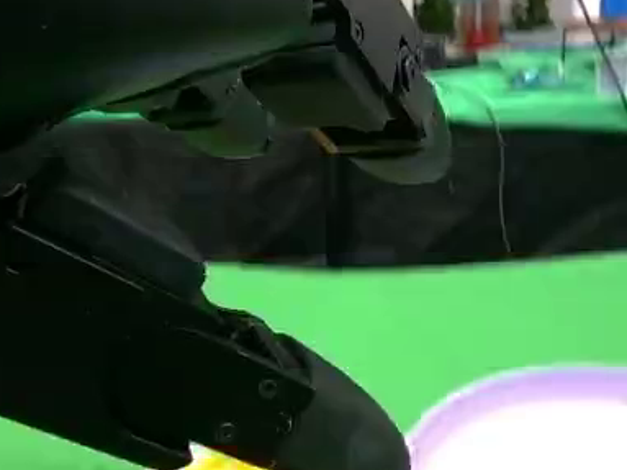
Q: Give me the depth of the spot at (601, 228).
A: 89.7 cm
Q: When you look at this picture and think about how far things are from the camera, which would you say is nearer, the spot at (532, 54) or the spot at (370, 187)?
A: the spot at (370, 187)
Q: From this vantage point, how far off is the spot at (562, 402)?
A: 33.3 cm
Q: how far away is the spot at (457, 141) from the camera in this shot
A: 88.1 cm
Q: Work out how far the spot at (514, 298) is from the camera's viewpoint.
A: 48.7 cm
